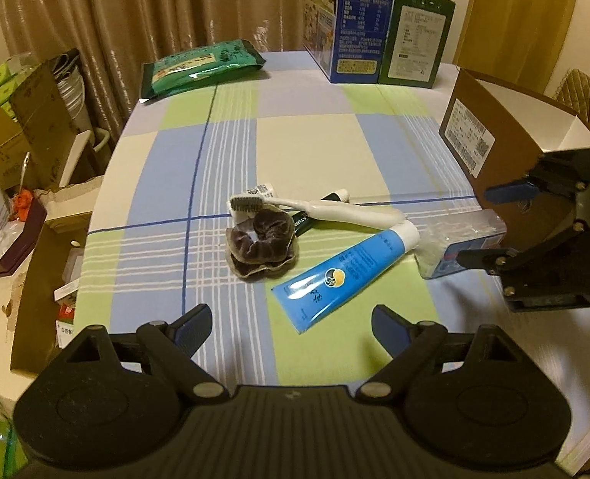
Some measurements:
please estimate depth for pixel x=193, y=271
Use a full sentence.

The distance between the lens and pixel x=193, y=271 is 0.245 m.

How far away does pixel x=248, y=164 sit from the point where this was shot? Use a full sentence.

Pixel x=248, y=164 is at a depth of 0.322 m.

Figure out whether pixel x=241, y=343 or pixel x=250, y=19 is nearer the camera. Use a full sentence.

Between pixel x=241, y=343 and pixel x=250, y=19, the nearer to the camera turns out to be pixel x=241, y=343.

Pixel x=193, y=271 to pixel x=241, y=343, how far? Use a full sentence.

distance from pixel x=193, y=271 to pixel x=241, y=343 is roughly 0.079 m

